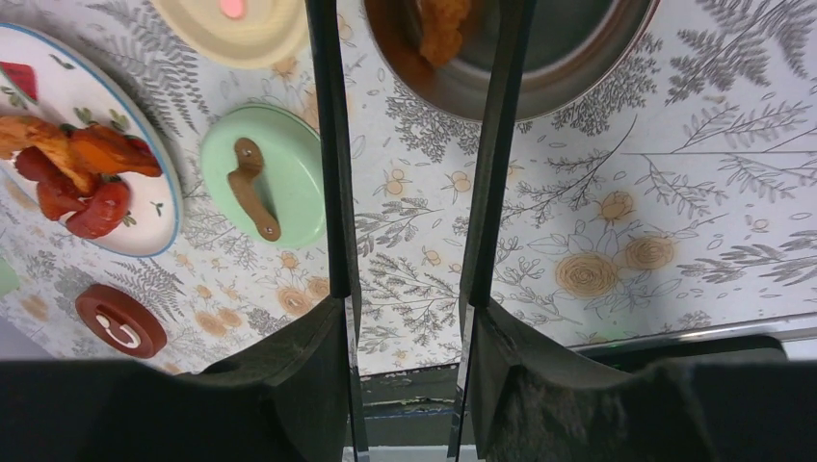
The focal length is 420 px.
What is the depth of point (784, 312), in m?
0.25
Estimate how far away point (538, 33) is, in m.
0.20
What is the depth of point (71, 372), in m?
0.03
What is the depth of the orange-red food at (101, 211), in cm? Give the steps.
True size ≈ 3.0 cm
Opposite edges: (90, 200), (116, 226)
Apparent size = √((116 − 90)² + (226 − 200)²) = 37 px
Depth = focal length × true size ÷ apparent size = 420 × 3.0 ÷ 37 = 34.1 cm
